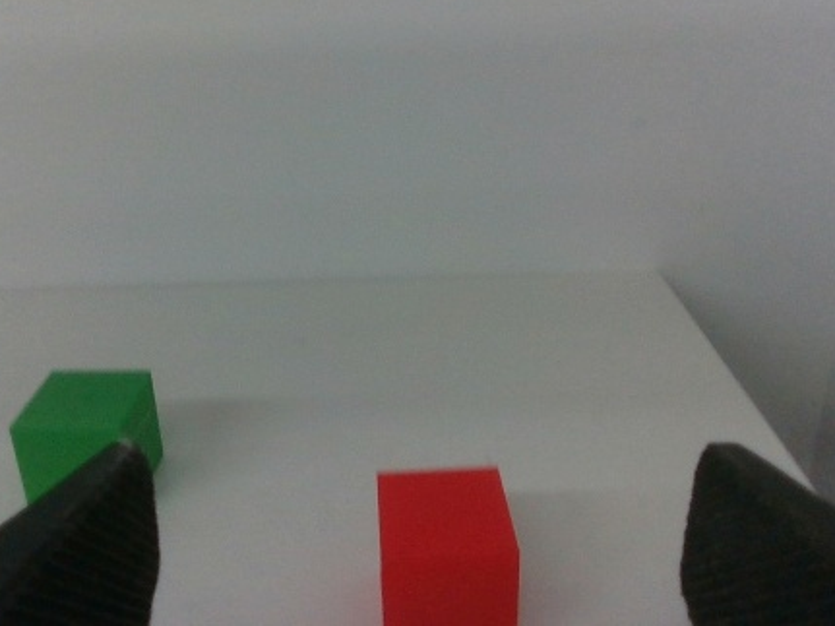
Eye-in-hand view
- Looking at the wrist camera feed, what's the up/down separation between the red cube located at column 446, row 539 and the gripper's pointing line?
- Down 12.8 cm
- The green cube located at column 88, row 431 sideways from the fingers: how far?
- Left 13.4 cm
- Where's the red cube located at column 446, row 539 relative to the claw, left or right?
- Right
- Compute the distance along the gripper's forward axis from the finger tips to the green cube located at column 88, row 431.
- 24.0 cm
- Tool tip moves 25 cm along its heading. Still short of the red cube located at column 446, row 539 afterwards? Return a boolean.
- False
